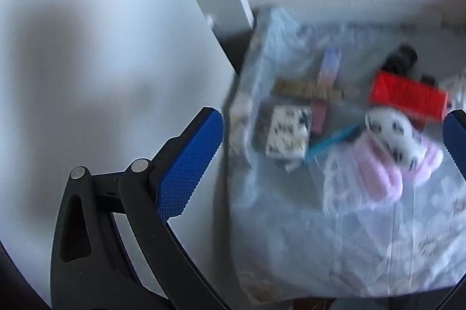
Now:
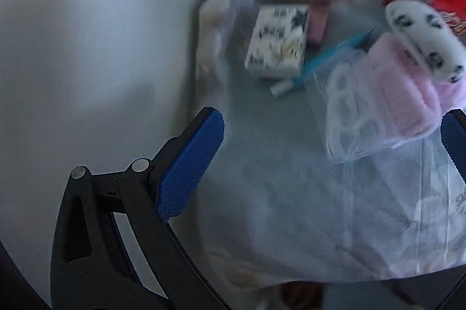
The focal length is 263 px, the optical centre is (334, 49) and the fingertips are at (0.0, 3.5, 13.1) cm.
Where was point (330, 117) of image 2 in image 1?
[326, 188]
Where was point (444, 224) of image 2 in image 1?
[409, 260]
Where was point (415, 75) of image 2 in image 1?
[384, 162]
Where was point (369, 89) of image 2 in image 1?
[352, 171]
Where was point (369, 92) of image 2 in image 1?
[352, 173]
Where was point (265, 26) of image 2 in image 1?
[279, 123]
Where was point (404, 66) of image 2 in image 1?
[377, 155]
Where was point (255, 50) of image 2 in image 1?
[273, 142]
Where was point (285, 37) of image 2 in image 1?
[294, 133]
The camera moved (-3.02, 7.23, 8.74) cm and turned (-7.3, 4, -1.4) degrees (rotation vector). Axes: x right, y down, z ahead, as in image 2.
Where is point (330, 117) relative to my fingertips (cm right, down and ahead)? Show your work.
Match in image 1: (326, 188)
Lens distortion: too large to triangulate
Estimated depth ≈ 22.2 cm
Right of the camera = (x - centre x) × depth / focal length = (330 - 334) × 22.2 / 263 = -0.3 cm
Down from the camera = (y - centre y) × depth / focal length = (117 - 49) × 22.2 / 263 = 5.7 cm
Offset = (right, down, depth) - fingertips = (-0.3, 5.7, 22.2) - (0.0, 3.5, 13.1) = (-0.3, 2.2, 9.1) cm
Between the fingers? no
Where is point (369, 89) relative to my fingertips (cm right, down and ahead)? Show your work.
Match in image 1: (352, 171)
Lens distortion: too large to triangulate
Estimated depth ≈ 21.7 cm
Right of the camera = (x - centre x) × depth / focal length = (369 - 334) × 21.7 / 263 = 2.9 cm
Down from the camera = (y - centre y) × depth / focal length = (89 - 49) × 21.7 / 263 = 3.3 cm
Offset = (right, down, depth) - fingertips = (2.9, 3.3, 21.7) - (0.0, 3.5, 13.1) = (2.9, -0.2, 8.6) cm
Between the fingers? no
